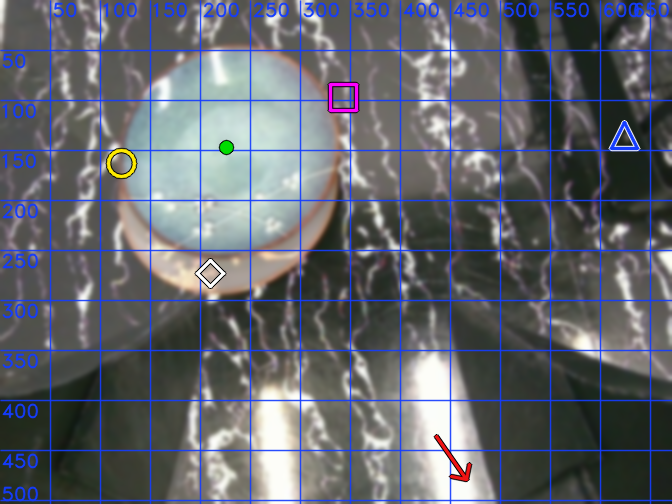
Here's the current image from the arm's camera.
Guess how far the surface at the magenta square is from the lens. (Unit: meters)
0.446
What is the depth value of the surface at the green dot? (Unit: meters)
0.405
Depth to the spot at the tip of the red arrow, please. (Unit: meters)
0.345
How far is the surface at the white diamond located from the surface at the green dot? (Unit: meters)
0.127
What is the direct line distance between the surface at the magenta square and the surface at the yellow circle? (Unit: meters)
0.237
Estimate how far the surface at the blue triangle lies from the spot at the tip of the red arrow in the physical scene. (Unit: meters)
0.331
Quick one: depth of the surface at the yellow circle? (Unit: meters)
0.390
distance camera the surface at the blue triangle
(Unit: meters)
0.357
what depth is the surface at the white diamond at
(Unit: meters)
0.377
